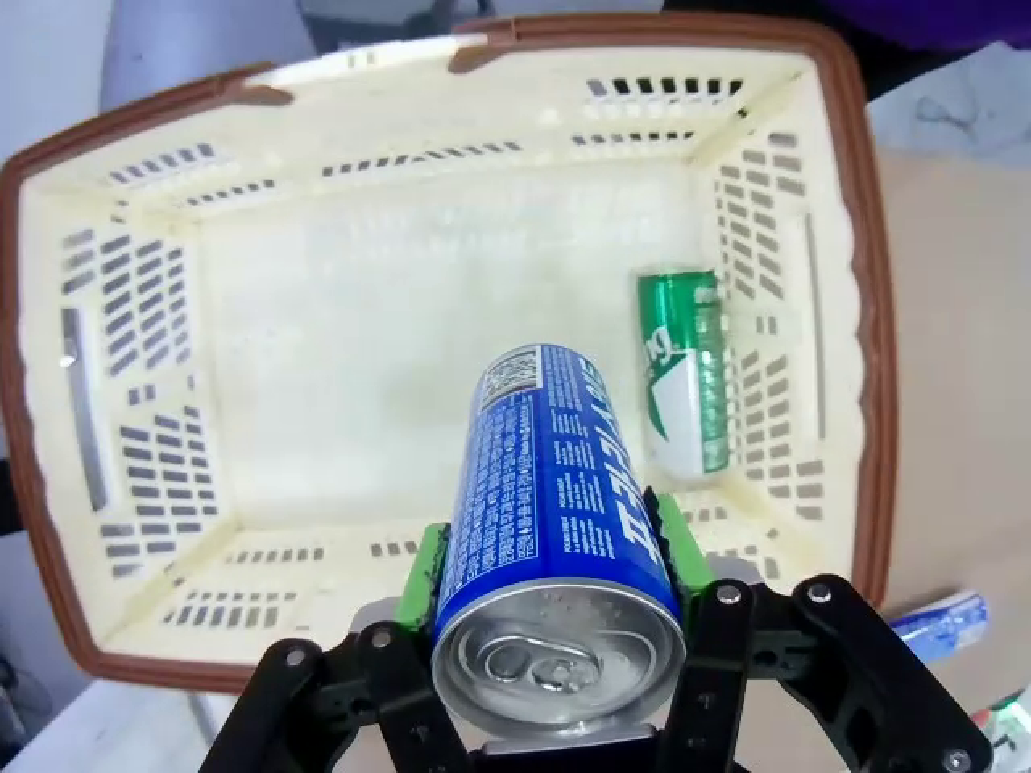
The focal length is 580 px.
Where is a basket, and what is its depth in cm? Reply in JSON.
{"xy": [269, 269], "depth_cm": 38.4}
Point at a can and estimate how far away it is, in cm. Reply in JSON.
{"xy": [679, 305], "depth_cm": 34.2}
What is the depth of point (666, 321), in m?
0.35
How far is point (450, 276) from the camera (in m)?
0.39
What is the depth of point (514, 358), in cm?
20.5
